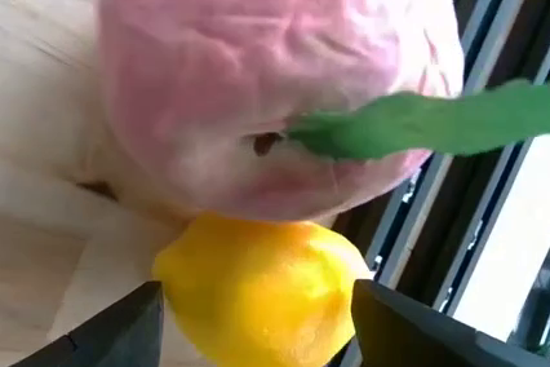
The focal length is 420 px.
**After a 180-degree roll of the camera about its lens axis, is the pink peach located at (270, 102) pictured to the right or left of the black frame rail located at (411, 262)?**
Right

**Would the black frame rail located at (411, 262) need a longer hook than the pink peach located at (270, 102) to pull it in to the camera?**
Yes

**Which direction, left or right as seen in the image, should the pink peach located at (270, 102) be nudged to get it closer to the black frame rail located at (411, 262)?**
Right

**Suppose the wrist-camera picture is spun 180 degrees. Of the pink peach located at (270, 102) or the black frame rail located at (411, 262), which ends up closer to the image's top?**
The black frame rail

